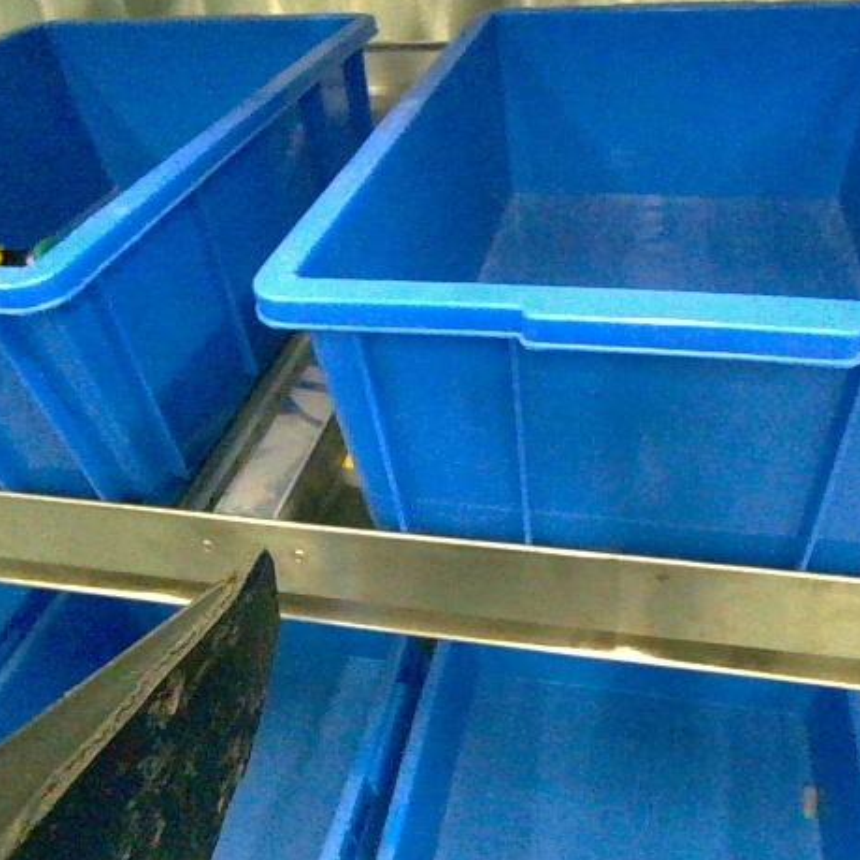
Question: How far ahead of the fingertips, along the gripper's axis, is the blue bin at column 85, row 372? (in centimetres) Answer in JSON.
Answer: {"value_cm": 25.4}

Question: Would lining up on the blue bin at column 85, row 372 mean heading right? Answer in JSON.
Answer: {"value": false}

